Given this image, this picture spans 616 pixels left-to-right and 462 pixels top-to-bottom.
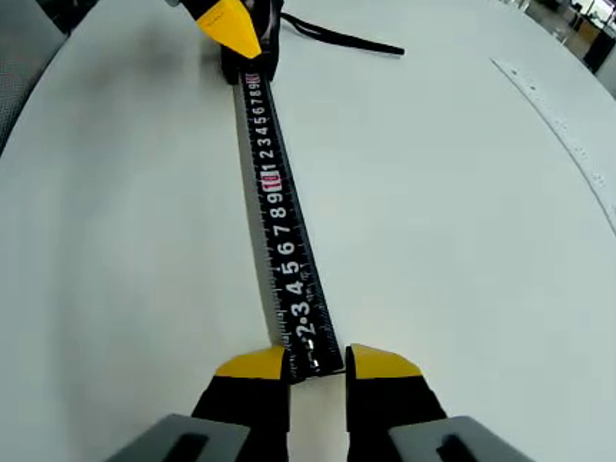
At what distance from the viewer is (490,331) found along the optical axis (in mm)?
145

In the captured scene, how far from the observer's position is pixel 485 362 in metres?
0.136

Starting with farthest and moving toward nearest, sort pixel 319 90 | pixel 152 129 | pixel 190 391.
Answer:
pixel 319 90
pixel 152 129
pixel 190 391

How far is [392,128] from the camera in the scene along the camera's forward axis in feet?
0.680

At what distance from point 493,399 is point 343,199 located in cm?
14.8

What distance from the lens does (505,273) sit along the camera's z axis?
0.532 feet

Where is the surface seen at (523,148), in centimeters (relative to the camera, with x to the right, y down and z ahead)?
(20.3, -7.4, 22.5)

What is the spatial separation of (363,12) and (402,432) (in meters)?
0.420

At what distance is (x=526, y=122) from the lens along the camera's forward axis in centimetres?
24.8

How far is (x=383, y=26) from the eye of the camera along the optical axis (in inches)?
11.67

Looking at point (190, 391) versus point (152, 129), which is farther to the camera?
point (152, 129)

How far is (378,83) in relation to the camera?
23.2 centimetres

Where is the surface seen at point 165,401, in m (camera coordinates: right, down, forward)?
(-0.066, 0.080, 0.113)

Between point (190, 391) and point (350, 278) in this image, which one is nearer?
point (190, 391)

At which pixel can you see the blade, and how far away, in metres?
(280, 223), 0.150 metres

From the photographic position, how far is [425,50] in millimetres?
281

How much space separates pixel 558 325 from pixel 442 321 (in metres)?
0.101

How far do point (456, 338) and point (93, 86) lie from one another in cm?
33.8
